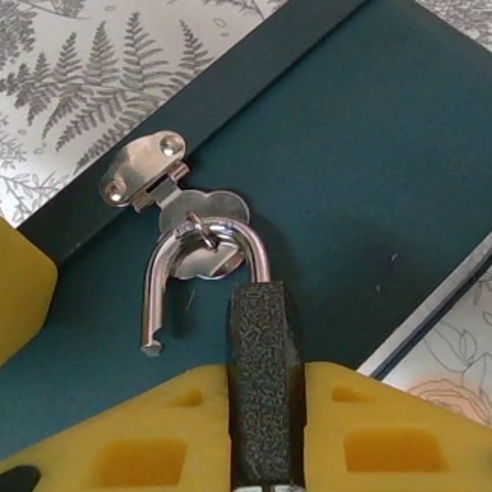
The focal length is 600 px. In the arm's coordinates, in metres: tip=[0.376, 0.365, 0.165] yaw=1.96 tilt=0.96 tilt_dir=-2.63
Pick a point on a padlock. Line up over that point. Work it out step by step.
Padlock: pixel (264, 360)
Going straight down, the gripper lands at: (264, 395)
Error right in the picture ≈ 0.002 m
Error up in the picture ≈ 0.003 m
Picture right, in the arm's axes = (cos(yaw), sin(yaw)) = (cos(1.96), sin(1.96)) = (-0.379, 0.925)
Picture up, in the arm's axes = (-sin(yaw), cos(yaw)) = (-0.925, -0.379)
Move = error right * picture right + error up * picture up = 0.002 * (-0.379, 0.925) + 0.003 * (-0.925, -0.379) = (-0.004, 0.001) m
Goal = tip + move = (0.376, 0.365) + (-0.004, 0.001) = (0.372, 0.366) m
Distance to move = sqrt((-0.004)^2 + 0.001^2) = 0.004 m
Lined up to begin with (within 0.02 m)? 0.004 < 0.02, so yes
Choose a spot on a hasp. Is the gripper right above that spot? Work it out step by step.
Hasp: pixel (146, 170)
Going straight down, the gripper lands at: (264, 395)
Error right in the picture ≈ -0.029 m
Error up in the picture ≈ 0.052 m
Picture right, in the arm's axes = (cos(yaw), sin(yaw)) = (cos(1.96), sin(1.96)) = (-0.379, 0.925)
Picture up, in the arm's axes = (-sin(yaw), cos(yaw)) = (-0.925, -0.379)
Move = error right * picture right + error up * picture up = -0.029 * (-0.379, 0.925) + 0.052 * (-0.925, -0.379) = (-0.037, -0.047) m
Goal = tip + move = (0.376, 0.365) + (-0.037, -0.047) = (0.339, 0.318) m
Distance to move = sqrt((-0.037)^2 + (-0.047)^2) = 0.060 m
Lined up (within 0.02 m)? 0.060 >= 0.02, so no
